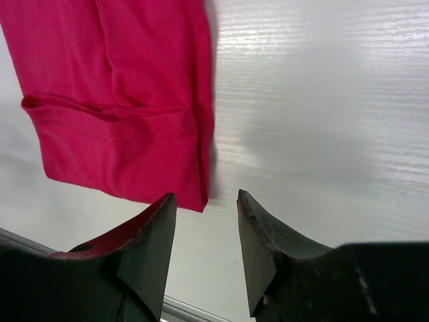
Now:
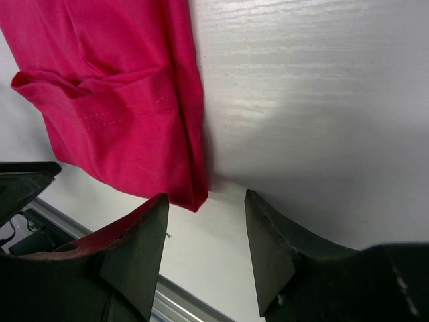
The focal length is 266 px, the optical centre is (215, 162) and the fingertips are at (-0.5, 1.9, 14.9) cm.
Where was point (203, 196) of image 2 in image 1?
[204, 201]
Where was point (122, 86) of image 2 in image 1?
[150, 116]
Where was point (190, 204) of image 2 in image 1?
[198, 206]
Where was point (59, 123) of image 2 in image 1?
[69, 142]
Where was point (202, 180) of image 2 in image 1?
[205, 189]
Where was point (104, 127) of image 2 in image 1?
[129, 146]
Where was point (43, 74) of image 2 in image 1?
[54, 98]
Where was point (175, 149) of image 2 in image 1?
[192, 164]
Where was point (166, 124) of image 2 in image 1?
[187, 146]
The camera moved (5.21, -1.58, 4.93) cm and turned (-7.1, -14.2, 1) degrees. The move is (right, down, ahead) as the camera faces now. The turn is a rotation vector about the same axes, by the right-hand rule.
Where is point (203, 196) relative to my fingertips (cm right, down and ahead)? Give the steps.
Same point in image 1: (204, 201)
Lens distortion: small
With the camera's turn undone = (204, 201) rotated by (7.1, 14.2, -1) degrees = (271, 168)
Shift in x = 271 - 203 = 68 px
Pixels from centre = 271 - 215 = 56 px
Depth = (focal length * move right - pixels from centre * move ahead) / shift = (266 * 5.21 - 56 * 4.93) / 68 = (1385.86 - 276.08) / 68 = 1109.78 / 68 = 16.3 cm
Right of the camera = (x - centre x) * depth / focal length = (203 - 215) * 16.3 / 266 = -0.7 cm
Down from the camera = (y - centre y) * depth / focal length = (196 - 162) * 16.3 / 266 = 2.1 cm
Offset = (right, down, depth) - fingertips = (-0.7, 2.1, 16.3) - (-0.5, 1.9, 14.9) = (-0.2, 0.2, 1.4) cm
Between the fingers? maybe
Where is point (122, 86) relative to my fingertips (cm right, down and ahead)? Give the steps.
Same point in image 1: (150, 116)
Lens distortion: small
With the camera's turn undone = (150, 116) rotated by (7.1, 14.2, -1) degrees = (215, 83)
Shift in x = 215 - 122 = 93 px
Pixels from centre = 215 - 215 = 0 px
Depth = (focal length * move right - pixels from centre * move ahead) / shift = (266 * 5.21 - 0 * 4.93) / 93 = (1385.86 - 0) / 93 = 1385.86 / 93 = 14.9 cm
Right of the camera = (x - centre x) * depth / focal length = (122 - 215) * 14.9 / 266 = -5.2 cm
Down from the camera = (y - centre y) * depth / focal length = (86 - 162) * 14.9 / 266 = -4.3 cm
Offset = (right, down, depth) - fingertips = (-5.2, -4.3, 14.9) - (-0.5, 1.9, 14.9) = (-4.7, -6.2, 0.0) cm
Between the fingers? no
